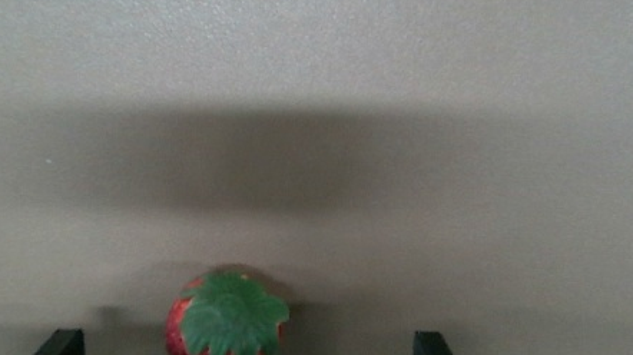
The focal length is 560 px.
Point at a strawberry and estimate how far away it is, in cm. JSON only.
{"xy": [225, 321], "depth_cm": 15.0}
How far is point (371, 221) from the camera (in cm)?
16.3
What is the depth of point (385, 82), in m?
0.157
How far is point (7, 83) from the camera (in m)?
0.153
